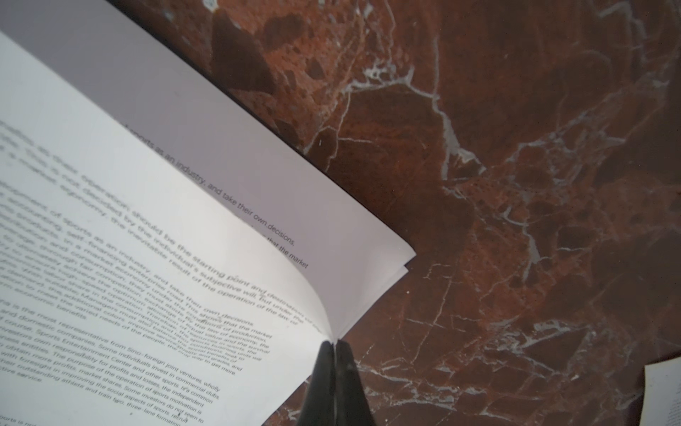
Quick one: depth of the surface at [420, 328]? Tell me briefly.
Along the camera's viewing axis, the surface at [420, 328] is 157 millimetres out.
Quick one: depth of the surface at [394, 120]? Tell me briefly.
Along the camera's viewing axis, the surface at [394, 120] is 114 millimetres out.
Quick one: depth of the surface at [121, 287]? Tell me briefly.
Along the camera's viewing axis, the surface at [121, 287] is 122 millimetres out.
